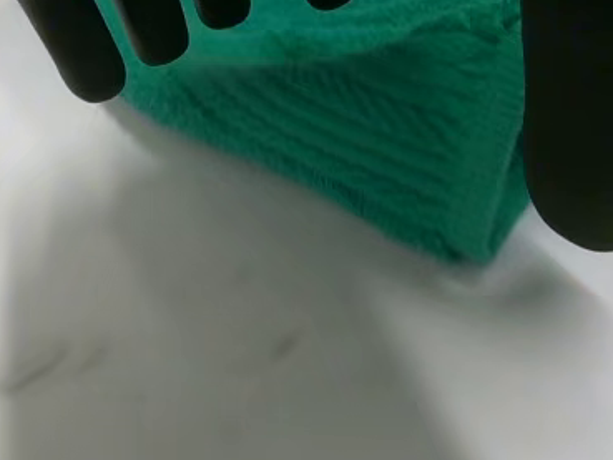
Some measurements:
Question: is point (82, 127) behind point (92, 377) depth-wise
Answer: Yes.

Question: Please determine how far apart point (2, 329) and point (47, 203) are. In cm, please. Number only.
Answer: 4.5

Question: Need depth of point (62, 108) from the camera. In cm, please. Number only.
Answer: 23.8

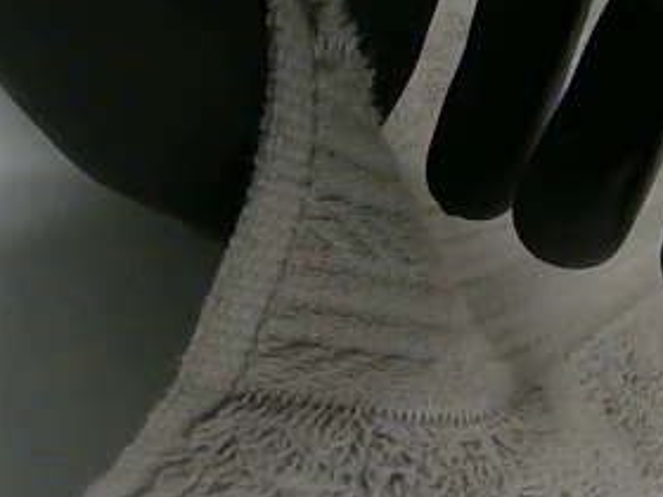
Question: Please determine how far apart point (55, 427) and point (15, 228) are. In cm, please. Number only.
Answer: 3.8

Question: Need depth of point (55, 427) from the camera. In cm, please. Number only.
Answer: 16.1

